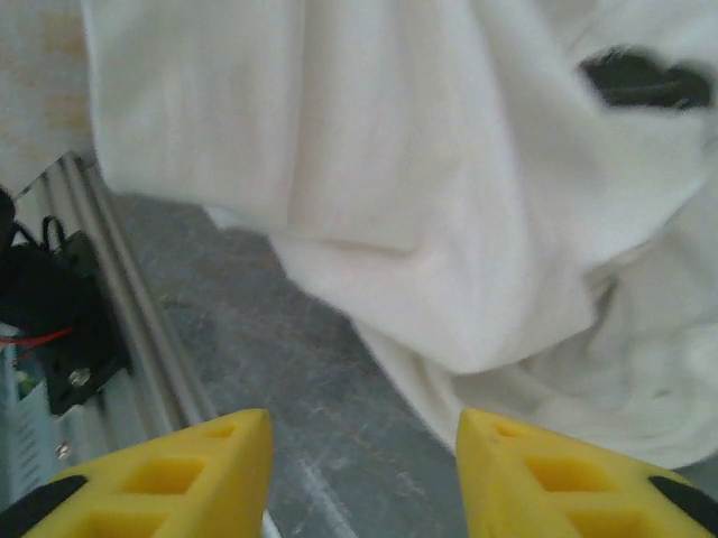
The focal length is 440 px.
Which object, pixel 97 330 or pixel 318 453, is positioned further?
pixel 97 330

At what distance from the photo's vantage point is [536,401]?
194 millimetres

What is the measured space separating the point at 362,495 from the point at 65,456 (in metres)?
0.23

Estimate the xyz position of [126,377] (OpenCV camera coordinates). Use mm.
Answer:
(-174, 82, 320)

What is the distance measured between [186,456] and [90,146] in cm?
66.9

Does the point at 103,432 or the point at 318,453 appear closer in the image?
the point at 318,453

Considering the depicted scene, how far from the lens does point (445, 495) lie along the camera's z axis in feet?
0.64

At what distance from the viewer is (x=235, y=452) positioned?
2.83 inches

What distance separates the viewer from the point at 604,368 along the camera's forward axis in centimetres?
19.3

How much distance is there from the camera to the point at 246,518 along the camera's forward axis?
0.08 meters

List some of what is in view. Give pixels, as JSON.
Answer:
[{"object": "shirt", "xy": [450, 203]}]

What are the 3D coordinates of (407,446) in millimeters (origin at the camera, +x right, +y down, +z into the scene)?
(21, 88, 212)

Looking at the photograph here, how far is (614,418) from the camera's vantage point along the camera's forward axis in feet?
0.60

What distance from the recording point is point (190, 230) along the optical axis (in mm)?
379

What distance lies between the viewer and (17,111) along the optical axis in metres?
0.54

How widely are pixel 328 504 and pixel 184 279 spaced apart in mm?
213

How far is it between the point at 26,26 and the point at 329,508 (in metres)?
0.62
